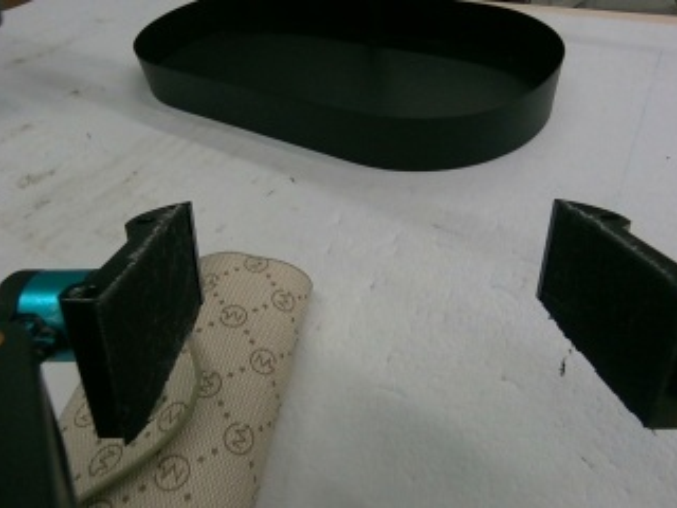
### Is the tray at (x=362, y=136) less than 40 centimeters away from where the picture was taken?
Yes.

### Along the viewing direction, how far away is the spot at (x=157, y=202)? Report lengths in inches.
9.2 inches.

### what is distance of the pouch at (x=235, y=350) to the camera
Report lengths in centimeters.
That's 13.7 centimeters.

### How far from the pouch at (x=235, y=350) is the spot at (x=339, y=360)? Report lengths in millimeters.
39 millimeters

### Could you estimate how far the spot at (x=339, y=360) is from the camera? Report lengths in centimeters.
The spot at (x=339, y=360) sits about 15.9 centimeters away.

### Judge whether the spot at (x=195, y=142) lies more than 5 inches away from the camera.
Yes.

